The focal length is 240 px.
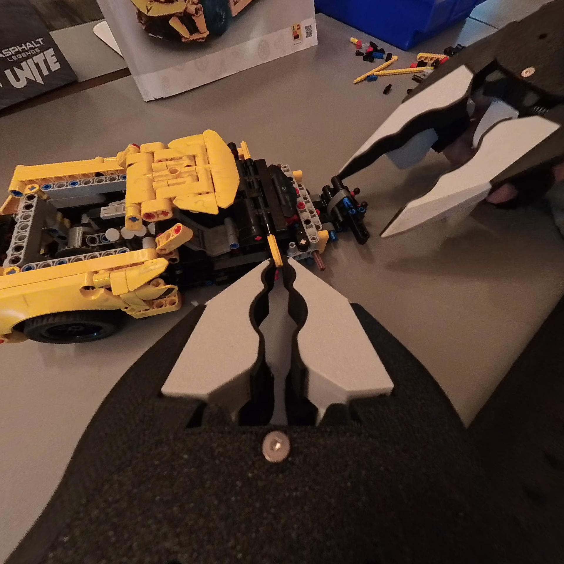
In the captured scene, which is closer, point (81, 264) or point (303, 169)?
point (81, 264)

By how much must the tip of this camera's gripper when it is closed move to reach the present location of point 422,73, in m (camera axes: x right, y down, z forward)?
(0.195, -0.274, 0.174)

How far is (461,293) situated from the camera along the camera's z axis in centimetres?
18.5

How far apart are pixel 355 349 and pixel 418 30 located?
18.73 inches

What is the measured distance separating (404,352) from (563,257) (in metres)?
0.241

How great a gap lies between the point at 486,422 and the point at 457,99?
0.675 ft

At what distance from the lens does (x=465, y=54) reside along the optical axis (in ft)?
0.534

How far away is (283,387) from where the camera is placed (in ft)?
0.503

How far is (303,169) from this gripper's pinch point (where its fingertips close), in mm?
135

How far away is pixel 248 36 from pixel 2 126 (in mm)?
299

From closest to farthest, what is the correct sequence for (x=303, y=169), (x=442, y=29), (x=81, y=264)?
(x=81, y=264) < (x=303, y=169) < (x=442, y=29)

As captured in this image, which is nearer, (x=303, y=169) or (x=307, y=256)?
(x=307, y=256)

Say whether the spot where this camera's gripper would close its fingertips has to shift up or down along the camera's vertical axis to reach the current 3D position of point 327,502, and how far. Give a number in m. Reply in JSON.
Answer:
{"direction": "down", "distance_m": 0.054}

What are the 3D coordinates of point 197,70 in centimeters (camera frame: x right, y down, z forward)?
(-10.3, -25.5, 28.6)

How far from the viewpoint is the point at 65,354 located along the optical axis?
0.519 feet

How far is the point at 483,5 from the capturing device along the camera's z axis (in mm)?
437

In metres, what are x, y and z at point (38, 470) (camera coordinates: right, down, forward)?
(-0.136, 0.105, 0.132)

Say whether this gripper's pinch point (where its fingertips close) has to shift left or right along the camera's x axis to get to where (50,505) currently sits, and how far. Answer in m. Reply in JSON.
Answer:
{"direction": "left", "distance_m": 0.047}

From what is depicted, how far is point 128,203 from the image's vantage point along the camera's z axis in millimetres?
125

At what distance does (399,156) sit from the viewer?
8.08 inches

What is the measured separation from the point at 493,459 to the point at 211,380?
0.160 meters

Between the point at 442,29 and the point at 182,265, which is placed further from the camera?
the point at 442,29

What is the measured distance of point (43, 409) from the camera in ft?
0.474

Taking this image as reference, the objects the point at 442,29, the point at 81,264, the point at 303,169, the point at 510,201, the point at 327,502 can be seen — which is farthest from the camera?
the point at 442,29

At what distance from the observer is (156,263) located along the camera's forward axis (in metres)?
0.129

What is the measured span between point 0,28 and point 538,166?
1.525 ft

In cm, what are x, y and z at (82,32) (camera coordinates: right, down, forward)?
(-29.5, -37.0, 35.0)
